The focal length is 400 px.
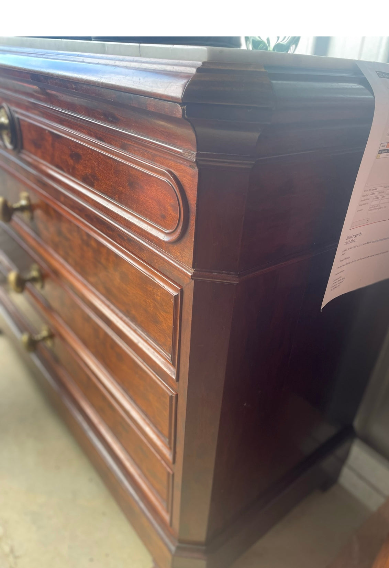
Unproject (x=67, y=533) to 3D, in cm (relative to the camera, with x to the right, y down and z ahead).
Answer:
(-24, 47, 76)

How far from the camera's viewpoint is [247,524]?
2.17 ft

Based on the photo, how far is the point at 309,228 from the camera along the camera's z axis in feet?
1.44

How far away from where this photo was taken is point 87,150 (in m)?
0.49

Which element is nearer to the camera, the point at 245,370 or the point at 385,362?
the point at 245,370

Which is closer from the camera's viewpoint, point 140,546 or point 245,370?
point 245,370

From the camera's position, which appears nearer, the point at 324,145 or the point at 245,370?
the point at 324,145

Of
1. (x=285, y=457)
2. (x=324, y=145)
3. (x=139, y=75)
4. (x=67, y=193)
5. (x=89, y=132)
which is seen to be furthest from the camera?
(x=285, y=457)

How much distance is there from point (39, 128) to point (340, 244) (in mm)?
450

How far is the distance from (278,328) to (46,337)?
56cm

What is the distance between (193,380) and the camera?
0.45 m

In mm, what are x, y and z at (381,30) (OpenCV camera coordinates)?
(196, -266, 423)

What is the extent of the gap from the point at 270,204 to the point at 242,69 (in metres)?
0.12

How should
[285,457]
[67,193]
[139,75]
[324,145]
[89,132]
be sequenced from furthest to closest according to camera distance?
[285,457]
[67,193]
[89,132]
[324,145]
[139,75]

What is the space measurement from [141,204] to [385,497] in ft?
2.57

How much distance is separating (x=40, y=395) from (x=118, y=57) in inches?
36.9

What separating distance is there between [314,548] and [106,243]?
0.68m

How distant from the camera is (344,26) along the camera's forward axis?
0.43 meters

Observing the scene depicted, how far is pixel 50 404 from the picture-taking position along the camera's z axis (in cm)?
104

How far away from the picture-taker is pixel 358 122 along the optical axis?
0.39 m

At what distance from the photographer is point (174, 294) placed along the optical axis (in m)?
0.43

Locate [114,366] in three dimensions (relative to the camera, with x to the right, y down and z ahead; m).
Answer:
(-0.12, 0.13, 0.63)

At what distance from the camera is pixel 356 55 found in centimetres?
62
